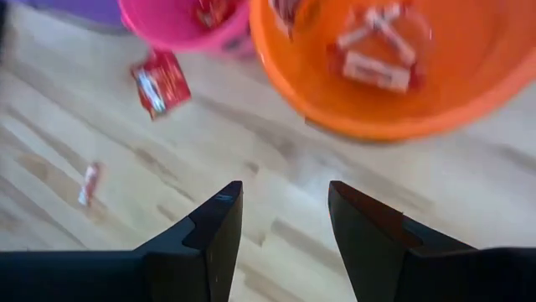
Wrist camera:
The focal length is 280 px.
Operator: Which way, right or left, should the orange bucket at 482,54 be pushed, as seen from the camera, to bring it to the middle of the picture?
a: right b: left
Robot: b
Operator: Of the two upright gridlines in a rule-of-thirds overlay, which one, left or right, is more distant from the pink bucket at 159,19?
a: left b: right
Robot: b
